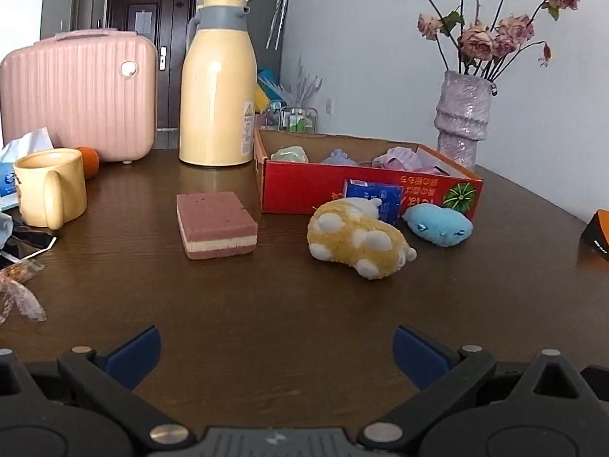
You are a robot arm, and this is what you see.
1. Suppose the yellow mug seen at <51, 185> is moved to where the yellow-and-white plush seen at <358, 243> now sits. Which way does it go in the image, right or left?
Right.
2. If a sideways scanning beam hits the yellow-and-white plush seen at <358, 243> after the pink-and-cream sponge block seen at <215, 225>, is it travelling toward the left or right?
Right.
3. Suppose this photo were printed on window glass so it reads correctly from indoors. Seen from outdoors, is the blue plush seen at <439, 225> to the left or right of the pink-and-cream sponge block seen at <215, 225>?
Left.
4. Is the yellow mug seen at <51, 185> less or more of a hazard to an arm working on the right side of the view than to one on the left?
Less.
